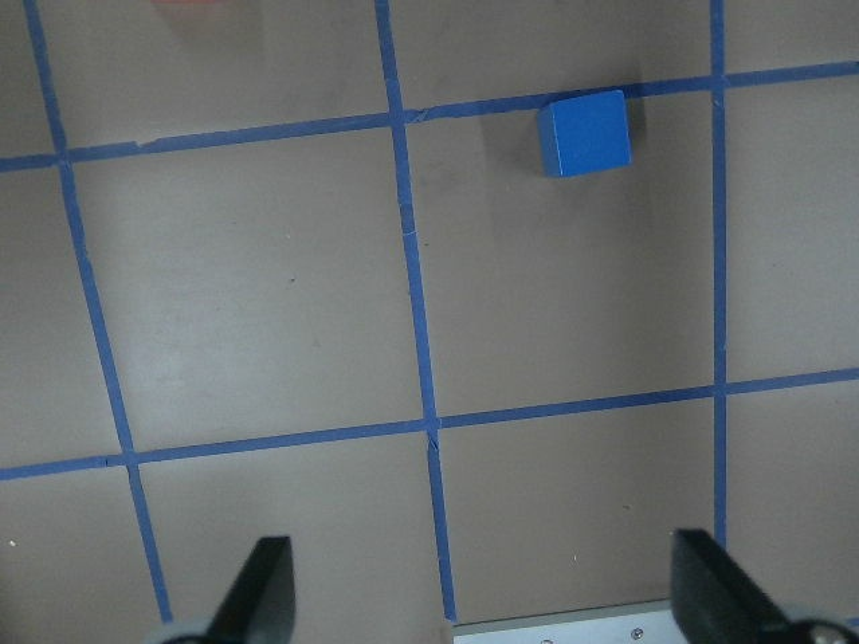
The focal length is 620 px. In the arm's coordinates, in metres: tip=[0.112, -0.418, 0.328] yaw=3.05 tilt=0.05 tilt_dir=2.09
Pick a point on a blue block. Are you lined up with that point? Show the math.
Blue block: at (583, 130)
Where the gripper would land: (436, 331)
Error right in the picture ≈ 0.098 m
Error up in the picture ≈ 0.143 m
Picture right, in the arm's axes = (cos(yaw), sin(yaw)) = (cos(3.05), sin(3.05)) = (-0.996, 0.091)
Picture up, in the arm's axes = (-sin(yaw), cos(yaw)) = (-0.091, -0.996)
Move = error right · picture right + error up · picture up = 0.098 · (-0.996, 0.091) + 0.143 · (-0.091, -0.996) = (-0.111, -0.134) m
New position = tip + move = (0.112, -0.418) + (-0.111, -0.134) = (0.001, -0.552) m
Length of the move = √((-0.111)² + (-0.134)²) = 0.174 m
Lined up (within 0.02 m)? 0.174 ≥ 0.02, so no
